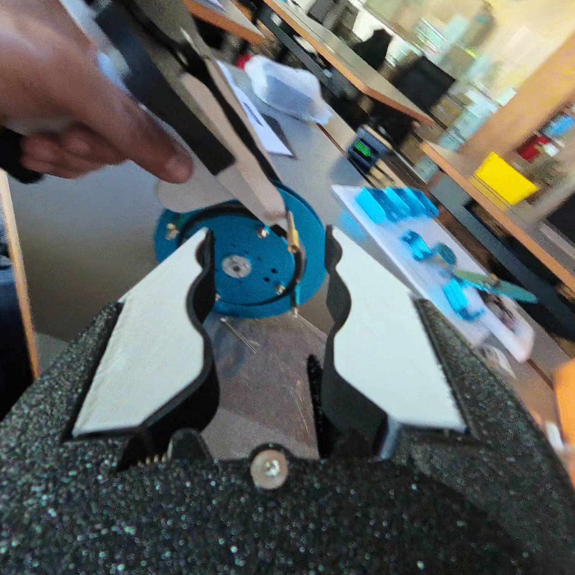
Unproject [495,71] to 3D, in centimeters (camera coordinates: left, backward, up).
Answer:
(-230.3, -353.3, 241.9)

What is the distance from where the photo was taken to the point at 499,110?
2.204 m

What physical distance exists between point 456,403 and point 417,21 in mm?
5438

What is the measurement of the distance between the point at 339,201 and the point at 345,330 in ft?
1.535

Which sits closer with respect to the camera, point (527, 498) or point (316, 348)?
point (527, 498)

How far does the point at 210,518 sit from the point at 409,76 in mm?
3097

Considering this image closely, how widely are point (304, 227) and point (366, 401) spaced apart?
6.04 inches

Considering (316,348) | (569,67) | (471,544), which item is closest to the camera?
(471,544)

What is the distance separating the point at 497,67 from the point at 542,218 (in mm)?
3072

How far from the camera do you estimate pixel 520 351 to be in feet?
1.573

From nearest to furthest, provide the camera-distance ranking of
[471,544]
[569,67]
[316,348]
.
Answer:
[471,544] → [316,348] → [569,67]

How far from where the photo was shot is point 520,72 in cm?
347.7

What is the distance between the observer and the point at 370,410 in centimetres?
6.8

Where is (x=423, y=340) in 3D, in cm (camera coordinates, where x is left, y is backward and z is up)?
(-3.3, -8.2, -1.2)

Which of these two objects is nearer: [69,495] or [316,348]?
[69,495]

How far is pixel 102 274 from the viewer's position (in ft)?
0.757

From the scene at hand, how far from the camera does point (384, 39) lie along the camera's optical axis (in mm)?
3520

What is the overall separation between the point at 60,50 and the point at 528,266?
4.720 feet

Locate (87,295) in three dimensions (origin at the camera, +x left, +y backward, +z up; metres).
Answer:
(0.138, -0.216, -0.004)

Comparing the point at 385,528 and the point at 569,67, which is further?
the point at 569,67

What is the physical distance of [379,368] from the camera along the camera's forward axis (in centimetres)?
7.5

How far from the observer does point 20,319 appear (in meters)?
0.337

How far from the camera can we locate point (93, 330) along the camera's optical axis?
0.266 feet
